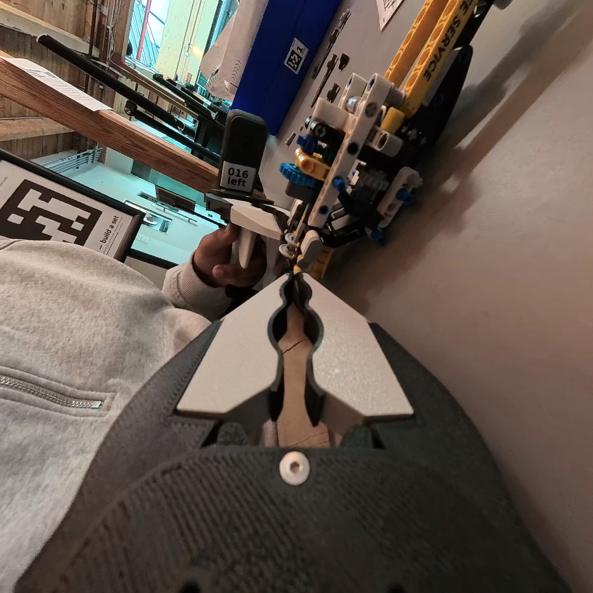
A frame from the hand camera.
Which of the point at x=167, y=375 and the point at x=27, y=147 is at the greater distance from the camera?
point at x=27, y=147
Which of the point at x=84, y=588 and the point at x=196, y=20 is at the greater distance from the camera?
point at x=196, y=20
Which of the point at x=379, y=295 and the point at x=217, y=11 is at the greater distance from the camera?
point at x=217, y=11
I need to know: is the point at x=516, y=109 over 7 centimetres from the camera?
yes
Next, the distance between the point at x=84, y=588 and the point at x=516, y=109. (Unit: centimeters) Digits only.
17.9
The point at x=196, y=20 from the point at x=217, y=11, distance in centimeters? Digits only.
39.2
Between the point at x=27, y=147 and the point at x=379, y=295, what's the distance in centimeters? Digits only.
594.2
